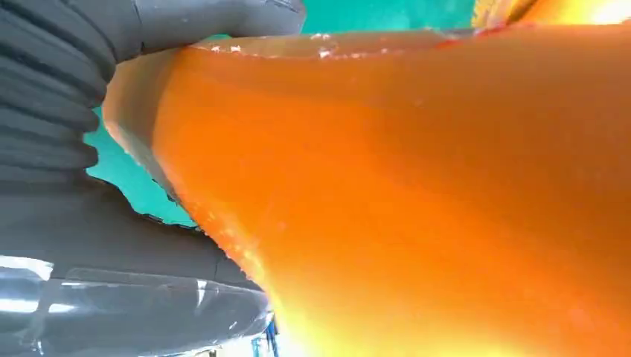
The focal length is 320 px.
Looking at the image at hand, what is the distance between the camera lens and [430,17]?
263 mm

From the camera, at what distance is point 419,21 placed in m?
0.263
